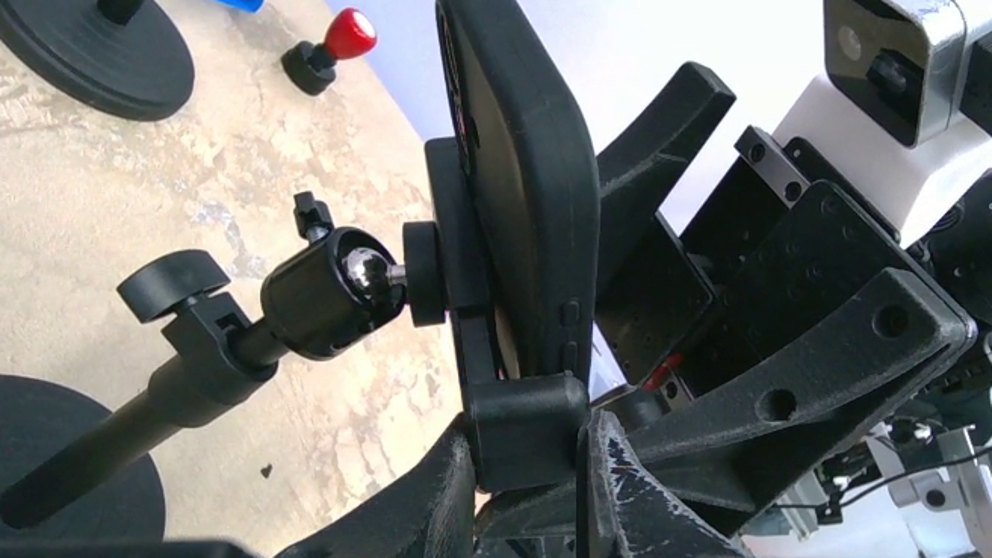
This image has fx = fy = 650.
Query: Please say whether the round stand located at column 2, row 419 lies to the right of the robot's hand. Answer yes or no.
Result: no
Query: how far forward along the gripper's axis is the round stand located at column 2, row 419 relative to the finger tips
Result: approximately 5.4 cm
